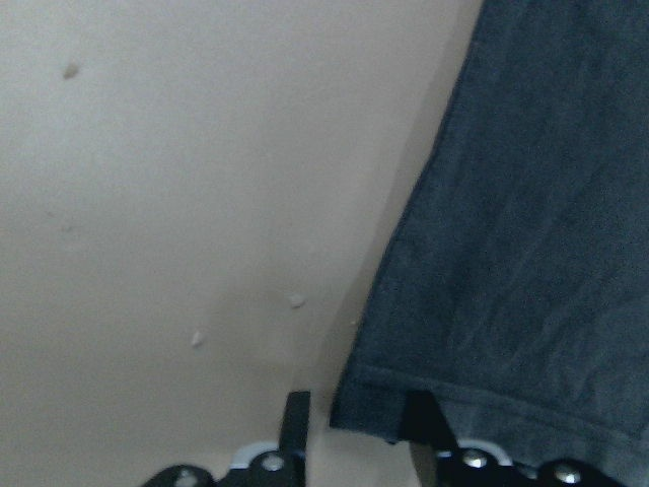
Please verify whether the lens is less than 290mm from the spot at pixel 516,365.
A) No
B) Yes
B
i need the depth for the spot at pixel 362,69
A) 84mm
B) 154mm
B
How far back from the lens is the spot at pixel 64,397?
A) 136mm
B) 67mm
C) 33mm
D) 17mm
A
